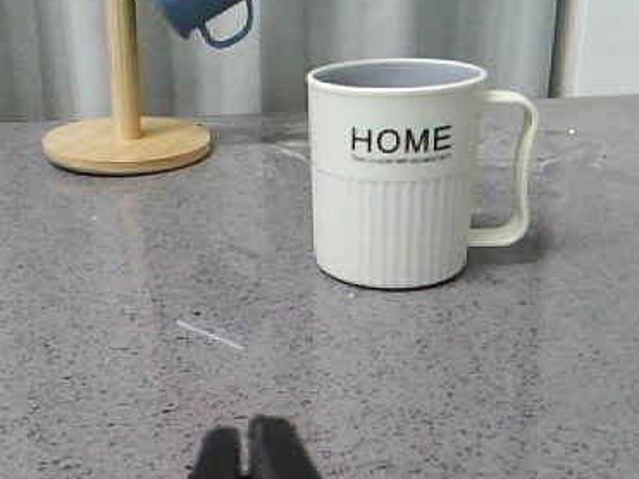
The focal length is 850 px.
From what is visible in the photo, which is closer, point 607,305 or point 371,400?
point 371,400

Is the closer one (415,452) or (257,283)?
(415,452)

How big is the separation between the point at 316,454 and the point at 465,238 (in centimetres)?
17.2

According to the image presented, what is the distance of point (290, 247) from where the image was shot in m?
0.465

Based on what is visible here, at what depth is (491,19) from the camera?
2.636 feet

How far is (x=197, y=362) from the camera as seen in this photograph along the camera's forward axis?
343 mm

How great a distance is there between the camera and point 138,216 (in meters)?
0.509

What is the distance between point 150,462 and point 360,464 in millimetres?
70

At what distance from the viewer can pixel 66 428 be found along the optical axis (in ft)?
0.975

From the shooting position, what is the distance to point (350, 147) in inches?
15.30

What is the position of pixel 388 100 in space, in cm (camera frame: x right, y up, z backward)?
(3.0, 6.0, -37.5)

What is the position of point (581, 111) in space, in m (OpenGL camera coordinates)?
(0.223, 0.110, -0.758)

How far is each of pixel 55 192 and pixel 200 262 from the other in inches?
6.59

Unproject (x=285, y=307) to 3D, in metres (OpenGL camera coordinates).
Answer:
(-0.016, -0.032, -0.393)

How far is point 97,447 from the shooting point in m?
0.287

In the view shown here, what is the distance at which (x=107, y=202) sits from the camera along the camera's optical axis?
0.534 meters

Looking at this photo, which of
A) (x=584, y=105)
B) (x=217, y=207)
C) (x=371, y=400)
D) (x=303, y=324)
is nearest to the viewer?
(x=371, y=400)

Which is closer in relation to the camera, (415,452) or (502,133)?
(415,452)

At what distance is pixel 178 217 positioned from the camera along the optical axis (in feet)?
1.670

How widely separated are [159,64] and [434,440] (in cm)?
56.3

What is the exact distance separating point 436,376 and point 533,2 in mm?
544

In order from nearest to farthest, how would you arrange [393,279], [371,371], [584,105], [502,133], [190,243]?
[371,371] < [393,279] < [190,243] < [502,133] < [584,105]

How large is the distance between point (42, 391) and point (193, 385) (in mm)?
59
